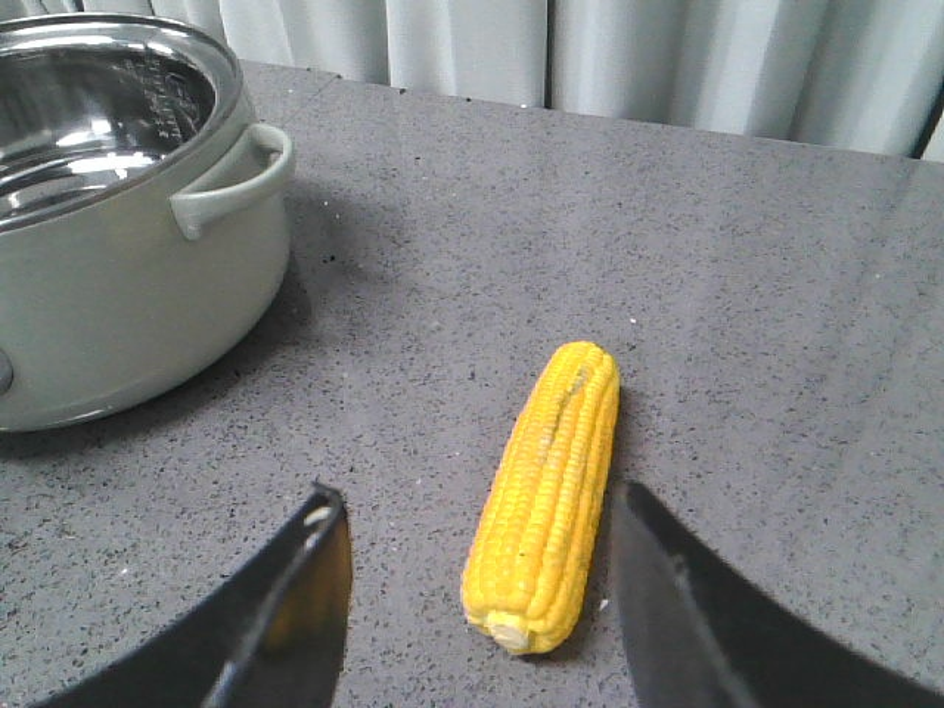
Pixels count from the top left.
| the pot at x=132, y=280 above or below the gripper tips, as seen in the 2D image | Above |
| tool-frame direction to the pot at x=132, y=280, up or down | Down |
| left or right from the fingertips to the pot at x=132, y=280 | Left |
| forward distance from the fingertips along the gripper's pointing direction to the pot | 225 millimetres |
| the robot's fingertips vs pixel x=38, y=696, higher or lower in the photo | Higher |
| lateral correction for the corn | Right |
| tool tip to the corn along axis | 158 millimetres |
